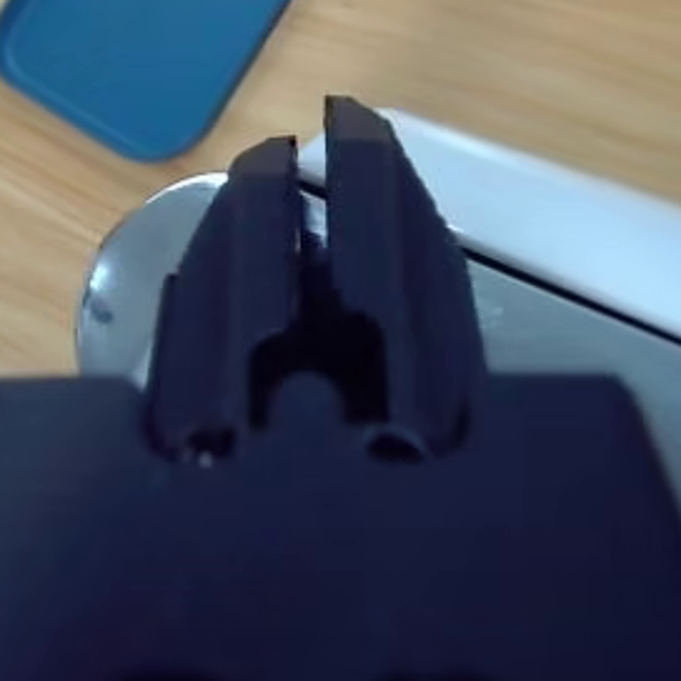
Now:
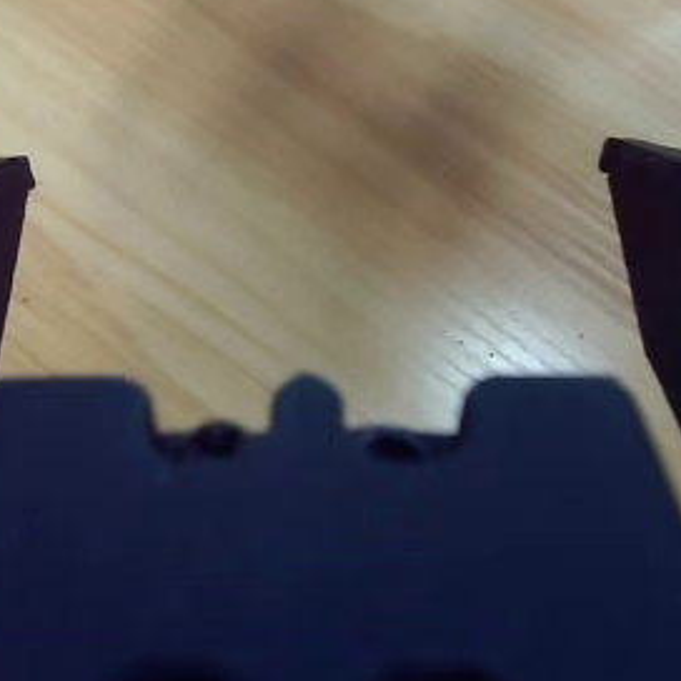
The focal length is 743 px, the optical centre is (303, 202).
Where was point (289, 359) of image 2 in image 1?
out of view
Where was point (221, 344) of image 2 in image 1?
out of view
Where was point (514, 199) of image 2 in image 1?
out of view
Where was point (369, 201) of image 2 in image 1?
out of view
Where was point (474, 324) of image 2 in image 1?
out of view
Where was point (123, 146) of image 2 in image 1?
out of view
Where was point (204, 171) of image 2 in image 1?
out of view
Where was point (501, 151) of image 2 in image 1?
out of view
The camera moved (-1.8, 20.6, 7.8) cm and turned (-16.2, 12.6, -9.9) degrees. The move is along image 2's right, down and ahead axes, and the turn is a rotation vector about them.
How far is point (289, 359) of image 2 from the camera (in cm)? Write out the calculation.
Match in image 1: out of view, so can't triangulate
Depth ~ 23.5 cm
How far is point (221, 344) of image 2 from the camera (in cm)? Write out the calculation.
Match in image 1: out of view, so can't triangulate
Depth ~ 23.8 cm
